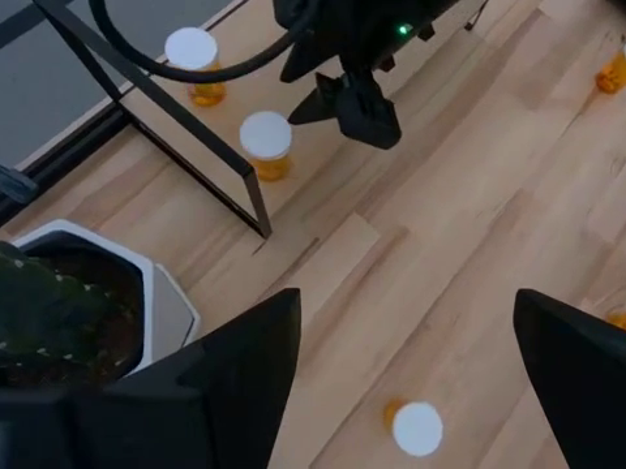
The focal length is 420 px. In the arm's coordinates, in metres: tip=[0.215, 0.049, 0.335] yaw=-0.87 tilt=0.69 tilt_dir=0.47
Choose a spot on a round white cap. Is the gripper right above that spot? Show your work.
Round white cap: at (417, 422)
Where the gripper would land: (327, 361)
Offset right in the picture ≈ 0.077 m
Offset up in the picture ≈ -0.054 m
Picture right, in the arm's axes = (cos(yaw), sin(yaw)) = (cos(-0.87), sin(-0.87)) = (0.645, -0.764)
Picture up, in the arm's axes = (-sin(yaw), cos(yaw)) = (0.764, 0.645)
Move = offset right × picture right + offset up × picture up = 0.077 × (0.645, -0.764) + (-0.054) × (0.764, 0.645) = (0.008, -0.094) m
New position = tip + move = (0.215, 0.049) + (0.008, -0.094) = (0.223, -0.045) m
Distance to move = √(0.008² + (-0.094)²) = 0.094 m
Lined up (within 0.02 m)? 0.094 ≥ 0.02, so no
